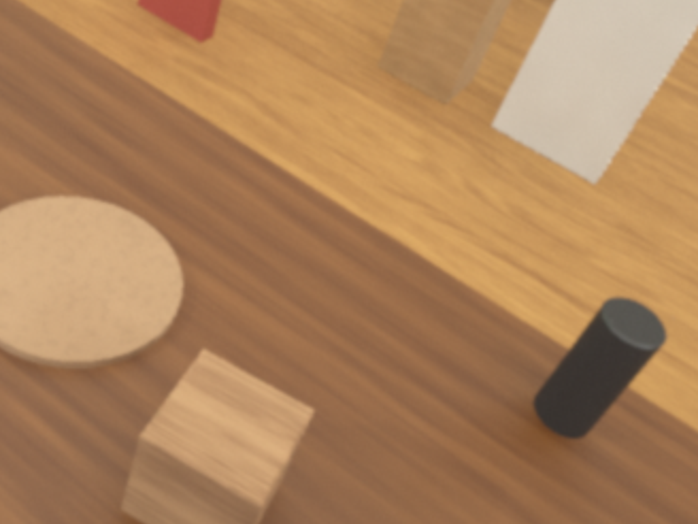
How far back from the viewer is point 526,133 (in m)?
2.269

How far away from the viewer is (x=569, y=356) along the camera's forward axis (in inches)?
13.89

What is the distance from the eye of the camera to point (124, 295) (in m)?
0.342

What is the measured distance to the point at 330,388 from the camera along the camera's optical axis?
13.67 inches

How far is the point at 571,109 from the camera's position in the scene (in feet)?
7.163

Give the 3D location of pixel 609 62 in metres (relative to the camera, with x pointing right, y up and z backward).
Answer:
(0.577, 0.448, -2.083)

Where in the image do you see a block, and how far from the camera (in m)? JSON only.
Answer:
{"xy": [213, 459], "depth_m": 0.258}

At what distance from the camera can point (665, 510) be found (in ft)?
1.175

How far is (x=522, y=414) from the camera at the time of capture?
36.9 cm

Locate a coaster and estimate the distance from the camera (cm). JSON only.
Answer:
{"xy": [69, 282], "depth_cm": 33.7}

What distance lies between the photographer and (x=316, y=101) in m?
2.165

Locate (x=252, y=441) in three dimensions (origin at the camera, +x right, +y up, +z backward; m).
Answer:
(-0.029, -0.053, -0.266)

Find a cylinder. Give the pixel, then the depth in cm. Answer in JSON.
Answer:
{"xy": [599, 367], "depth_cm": 34.0}
